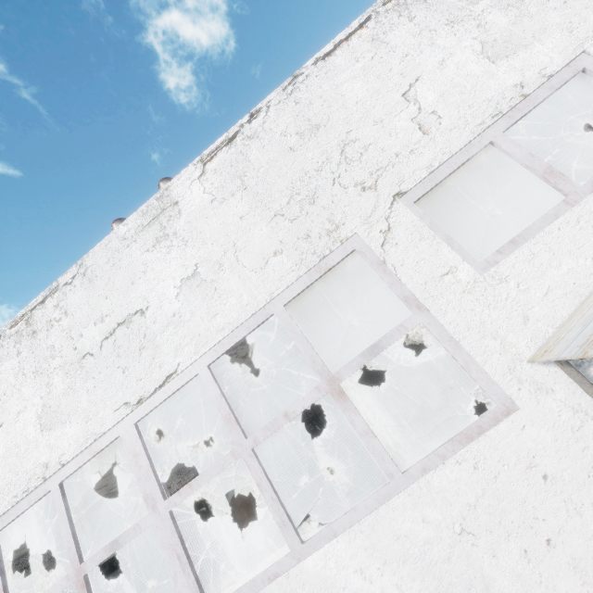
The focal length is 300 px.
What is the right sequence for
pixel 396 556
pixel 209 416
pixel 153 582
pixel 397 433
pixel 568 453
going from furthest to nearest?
1. pixel 209 416
2. pixel 153 582
3. pixel 397 433
4. pixel 396 556
5. pixel 568 453

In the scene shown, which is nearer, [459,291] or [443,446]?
[443,446]

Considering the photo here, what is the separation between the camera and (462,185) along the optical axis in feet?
32.2

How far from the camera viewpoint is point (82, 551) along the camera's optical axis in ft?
12.6

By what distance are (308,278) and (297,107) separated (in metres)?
2.72

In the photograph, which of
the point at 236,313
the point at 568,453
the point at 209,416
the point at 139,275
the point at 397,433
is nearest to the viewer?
the point at 568,453

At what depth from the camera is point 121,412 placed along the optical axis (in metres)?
4.07

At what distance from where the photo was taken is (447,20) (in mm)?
4098

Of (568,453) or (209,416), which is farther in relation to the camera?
(209,416)

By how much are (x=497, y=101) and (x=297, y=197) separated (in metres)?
2.67

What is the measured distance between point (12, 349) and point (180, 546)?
13.9 feet

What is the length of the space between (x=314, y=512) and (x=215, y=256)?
28.4 feet

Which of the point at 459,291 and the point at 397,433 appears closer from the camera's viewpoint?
the point at 459,291

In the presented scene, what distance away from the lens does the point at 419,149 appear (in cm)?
375

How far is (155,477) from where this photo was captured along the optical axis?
375cm

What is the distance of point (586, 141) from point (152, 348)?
505 inches

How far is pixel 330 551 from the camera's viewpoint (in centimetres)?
298

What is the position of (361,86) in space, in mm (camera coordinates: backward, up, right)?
(-4238, 3000, 934)

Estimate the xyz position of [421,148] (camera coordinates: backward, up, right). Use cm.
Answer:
(-375, 187, 158)

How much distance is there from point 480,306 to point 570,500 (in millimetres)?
1807

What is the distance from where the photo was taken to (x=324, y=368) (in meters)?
3.47

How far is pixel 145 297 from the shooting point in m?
4.44

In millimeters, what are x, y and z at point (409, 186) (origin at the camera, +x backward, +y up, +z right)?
(-3672, 1360, 1394)
